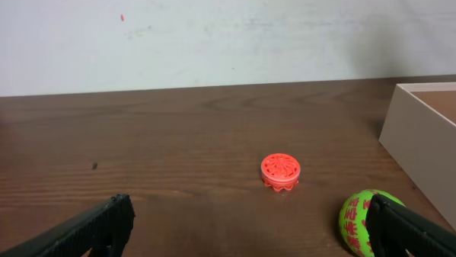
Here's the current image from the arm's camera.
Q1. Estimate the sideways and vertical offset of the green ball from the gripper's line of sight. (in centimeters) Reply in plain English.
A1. Approximately 10.3 centimeters to the right and 10.6 centimeters down.

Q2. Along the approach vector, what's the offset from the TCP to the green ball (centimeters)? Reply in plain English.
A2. Around 10.1 centimeters to go.

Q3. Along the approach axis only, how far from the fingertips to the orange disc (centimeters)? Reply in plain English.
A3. Approximately 20.2 centimeters.

